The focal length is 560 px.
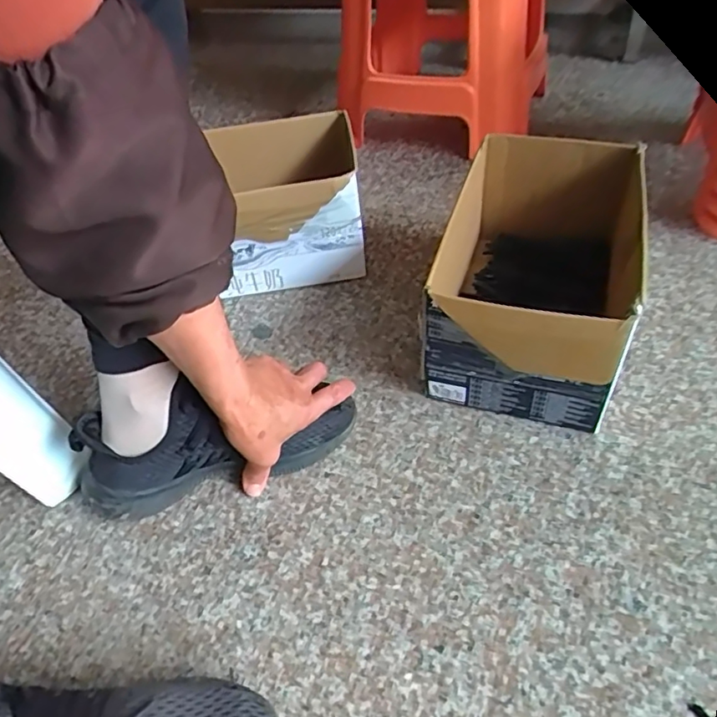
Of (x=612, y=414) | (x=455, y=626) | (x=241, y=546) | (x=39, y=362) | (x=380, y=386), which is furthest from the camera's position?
(x=39, y=362)

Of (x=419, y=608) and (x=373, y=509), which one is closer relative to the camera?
(x=419, y=608)

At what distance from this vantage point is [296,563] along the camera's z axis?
1.510ft

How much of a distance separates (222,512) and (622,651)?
329mm

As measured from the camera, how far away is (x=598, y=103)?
923 millimetres

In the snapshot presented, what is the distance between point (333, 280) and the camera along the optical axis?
698 millimetres

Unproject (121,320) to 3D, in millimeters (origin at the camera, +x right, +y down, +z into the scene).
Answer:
(-144, -23, 343)

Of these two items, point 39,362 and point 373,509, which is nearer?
point 373,509

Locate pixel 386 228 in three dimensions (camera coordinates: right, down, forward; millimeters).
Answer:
(38, -178, 768)

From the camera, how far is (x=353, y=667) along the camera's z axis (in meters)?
0.403

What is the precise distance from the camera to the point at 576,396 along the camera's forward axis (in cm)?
48.4

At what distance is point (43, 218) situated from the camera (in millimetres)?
268

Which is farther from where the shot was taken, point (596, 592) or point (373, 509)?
point (373, 509)

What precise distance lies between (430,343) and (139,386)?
24.7 centimetres

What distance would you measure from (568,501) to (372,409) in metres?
0.198

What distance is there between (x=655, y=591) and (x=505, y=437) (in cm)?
16.7

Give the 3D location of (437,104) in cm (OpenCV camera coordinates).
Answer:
(11.5, -37.1, 81.8)

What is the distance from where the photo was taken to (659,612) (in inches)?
15.94

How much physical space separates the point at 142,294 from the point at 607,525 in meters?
0.390

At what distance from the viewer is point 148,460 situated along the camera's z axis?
1.504 feet

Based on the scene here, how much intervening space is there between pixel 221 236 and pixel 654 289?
49.6 centimetres

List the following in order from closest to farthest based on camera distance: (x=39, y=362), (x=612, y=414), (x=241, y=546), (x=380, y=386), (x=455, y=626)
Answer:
(x=455, y=626) < (x=241, y=546) < (x=612, y=414) < (x=380, y=386) < (x=39, y=362)

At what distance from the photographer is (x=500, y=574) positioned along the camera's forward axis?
437 mm
